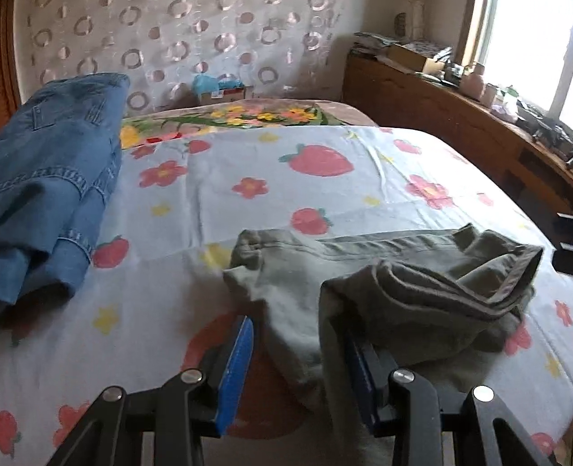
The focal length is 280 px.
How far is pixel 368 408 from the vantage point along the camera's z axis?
0.208 feet

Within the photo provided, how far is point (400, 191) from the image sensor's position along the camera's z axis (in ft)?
0.922

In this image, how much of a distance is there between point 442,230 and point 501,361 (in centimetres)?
13.5

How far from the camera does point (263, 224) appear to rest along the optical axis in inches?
8.75

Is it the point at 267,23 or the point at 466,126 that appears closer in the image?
the point at 466,126

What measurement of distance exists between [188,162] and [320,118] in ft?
3.396

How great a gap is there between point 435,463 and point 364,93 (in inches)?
86.06

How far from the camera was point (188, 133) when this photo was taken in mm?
1007

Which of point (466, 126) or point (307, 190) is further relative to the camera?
point (466, 126)

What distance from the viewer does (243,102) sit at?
127.1 centimetres

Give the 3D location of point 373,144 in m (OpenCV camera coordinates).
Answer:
(0.122, -0.129, 0.366)

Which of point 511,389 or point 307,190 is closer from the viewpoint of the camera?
point 511,389

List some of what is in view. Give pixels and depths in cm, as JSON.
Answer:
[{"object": "strawberry-print sheet", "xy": [302, 180], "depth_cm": 27.5}, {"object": "cluttered wooden cabinet", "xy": [458, 113], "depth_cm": 115.9}]

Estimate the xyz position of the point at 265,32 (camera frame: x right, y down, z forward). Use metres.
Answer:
(-0.167, -1.413, 1.557)

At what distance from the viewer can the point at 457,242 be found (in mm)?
215

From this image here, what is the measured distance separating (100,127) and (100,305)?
14.9 cm

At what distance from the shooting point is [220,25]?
143.1cm

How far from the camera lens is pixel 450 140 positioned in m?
1.264
